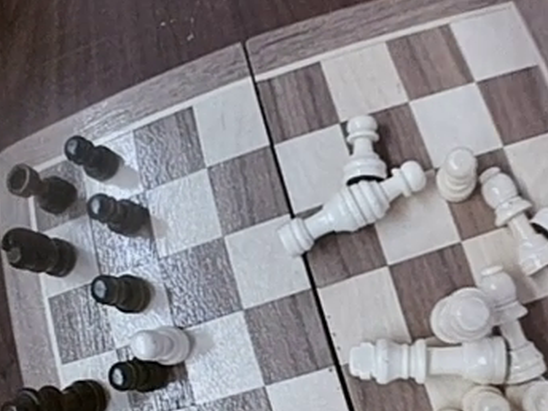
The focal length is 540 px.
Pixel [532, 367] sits 16.5 cm from the camera.
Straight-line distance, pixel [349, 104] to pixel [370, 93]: 1.0 cm.
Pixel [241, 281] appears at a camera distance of 21.1 cm.
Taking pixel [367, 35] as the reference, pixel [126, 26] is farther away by 6.3 cm.
